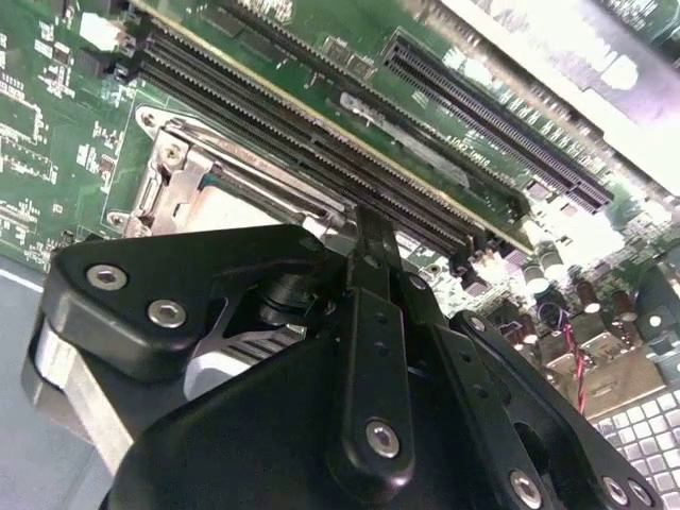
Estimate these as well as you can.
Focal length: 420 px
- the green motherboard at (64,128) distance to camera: 160 mm
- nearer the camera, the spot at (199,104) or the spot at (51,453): the spot at (199,104)
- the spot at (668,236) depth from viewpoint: 158 mm
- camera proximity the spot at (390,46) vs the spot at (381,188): the spot at (390,46)
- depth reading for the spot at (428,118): 140 mm
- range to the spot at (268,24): 126 mm
